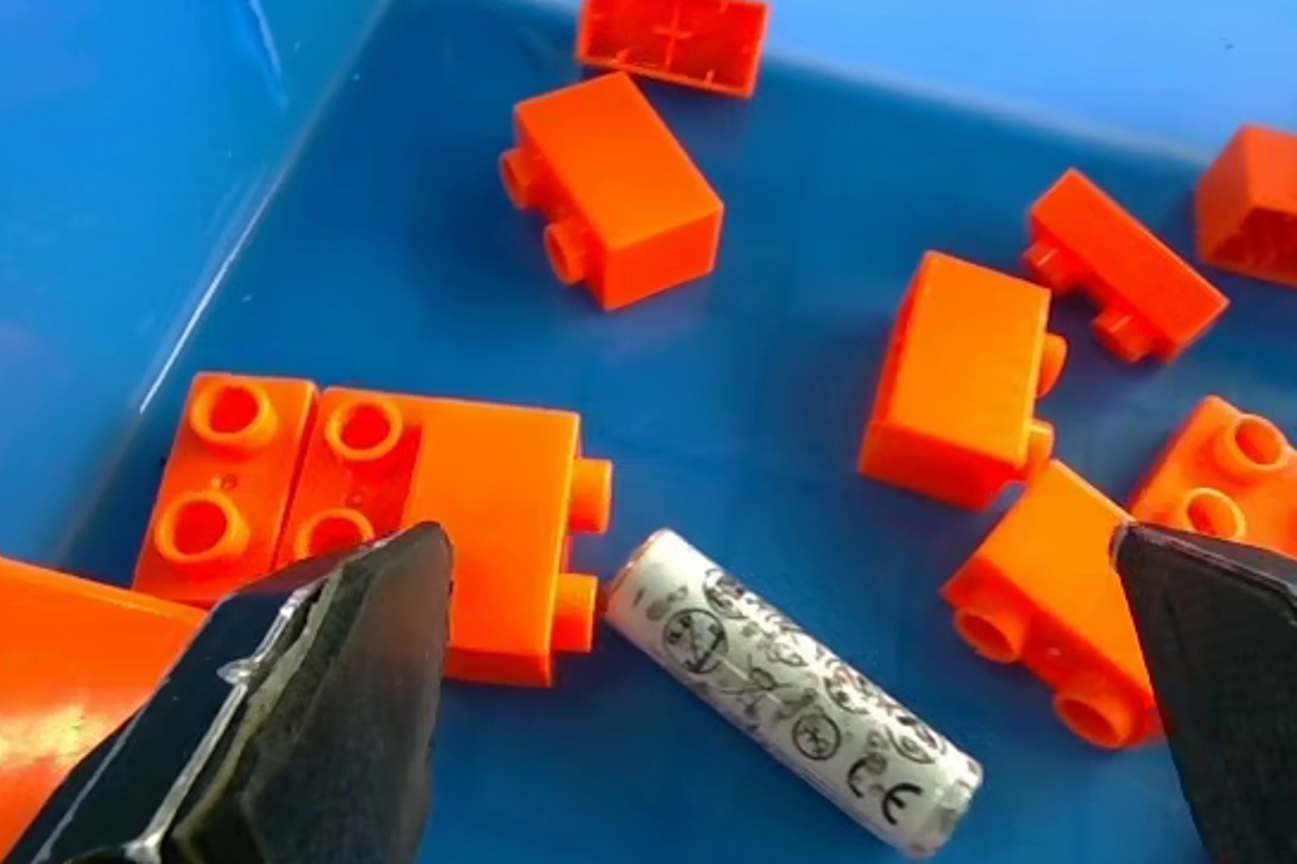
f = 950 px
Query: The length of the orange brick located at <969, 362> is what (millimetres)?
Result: 34mm
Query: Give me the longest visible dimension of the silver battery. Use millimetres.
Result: 47mm
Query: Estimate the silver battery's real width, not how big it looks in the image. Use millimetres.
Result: 13mm
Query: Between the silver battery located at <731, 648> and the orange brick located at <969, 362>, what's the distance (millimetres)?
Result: 53mm
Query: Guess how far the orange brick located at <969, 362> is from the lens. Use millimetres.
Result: 129mm
